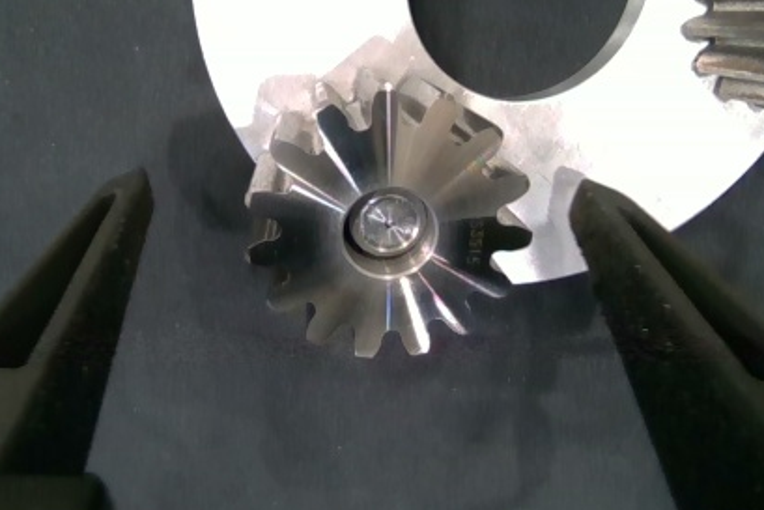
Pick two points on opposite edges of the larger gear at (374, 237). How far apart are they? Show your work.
True size ≈ 5.1 cm
Edges: (315, 340), (454, 101)
Size in pixels = √((454 − 315)² + (340 − 101)²) = 276 px
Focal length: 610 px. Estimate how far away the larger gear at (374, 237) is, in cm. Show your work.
Distance from the camera = focal length × true size / size in pixels = 610 × 5.1 / 276 = 11.3 cm
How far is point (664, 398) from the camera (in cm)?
9.2
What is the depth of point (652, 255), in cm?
10.0
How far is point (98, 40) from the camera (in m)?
0.135
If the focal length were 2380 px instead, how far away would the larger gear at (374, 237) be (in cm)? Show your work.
Distance from the camera = focal length × true size / size in pixels = 2380 × 5.1 / 276 = 44.0 cm
